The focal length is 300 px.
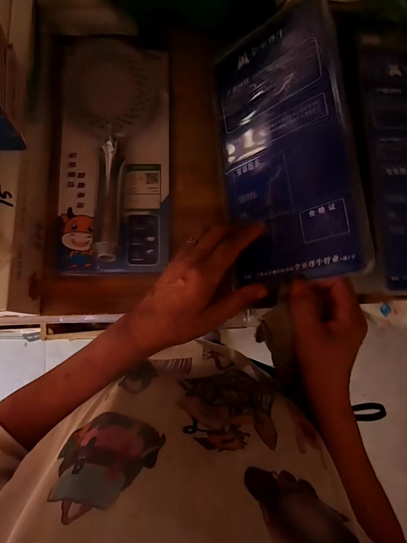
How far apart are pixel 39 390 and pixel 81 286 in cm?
11.4

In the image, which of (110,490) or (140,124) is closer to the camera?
(110,490)

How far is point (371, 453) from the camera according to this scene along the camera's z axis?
152.1cm

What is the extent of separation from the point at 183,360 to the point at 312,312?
0.164m

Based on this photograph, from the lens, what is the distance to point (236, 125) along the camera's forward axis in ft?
1.193

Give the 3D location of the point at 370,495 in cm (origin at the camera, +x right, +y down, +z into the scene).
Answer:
(16.0, 21.5, 27.8)

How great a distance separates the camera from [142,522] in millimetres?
151

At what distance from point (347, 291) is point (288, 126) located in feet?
0.588

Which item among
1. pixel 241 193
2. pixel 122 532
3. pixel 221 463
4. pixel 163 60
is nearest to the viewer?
pixel 122 532

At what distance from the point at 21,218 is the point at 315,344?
300 millimetres

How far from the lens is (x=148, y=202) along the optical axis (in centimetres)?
35.9

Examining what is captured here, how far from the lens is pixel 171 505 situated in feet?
0.530

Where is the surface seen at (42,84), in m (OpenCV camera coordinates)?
(-0.181, -0.209, 0.344)

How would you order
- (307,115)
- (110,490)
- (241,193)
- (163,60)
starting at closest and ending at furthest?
(110,490) < (307,115) < (241,193) < (163,60)

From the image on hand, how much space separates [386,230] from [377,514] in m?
0.286

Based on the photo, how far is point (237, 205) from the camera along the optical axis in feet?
1.150

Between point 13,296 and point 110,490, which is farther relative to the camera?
point 13,296

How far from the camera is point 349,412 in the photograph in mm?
292

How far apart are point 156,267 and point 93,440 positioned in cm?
19.5

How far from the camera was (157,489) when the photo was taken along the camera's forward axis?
0.170 metres

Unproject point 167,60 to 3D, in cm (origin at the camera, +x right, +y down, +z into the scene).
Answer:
(-4.7, -27.0, 39.9)

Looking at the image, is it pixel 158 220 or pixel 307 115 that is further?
pixel 158 220

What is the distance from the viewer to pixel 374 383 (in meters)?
1.502
